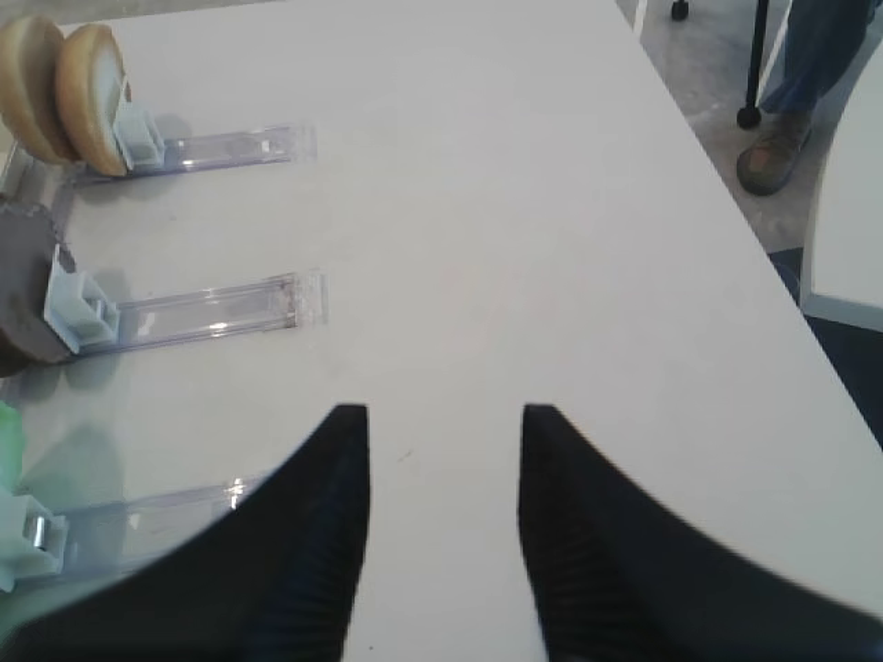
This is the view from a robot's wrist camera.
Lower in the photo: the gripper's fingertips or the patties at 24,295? the gripper's fingertips
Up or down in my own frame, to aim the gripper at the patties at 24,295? down
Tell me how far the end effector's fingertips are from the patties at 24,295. 304 mm
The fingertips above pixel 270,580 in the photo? yes
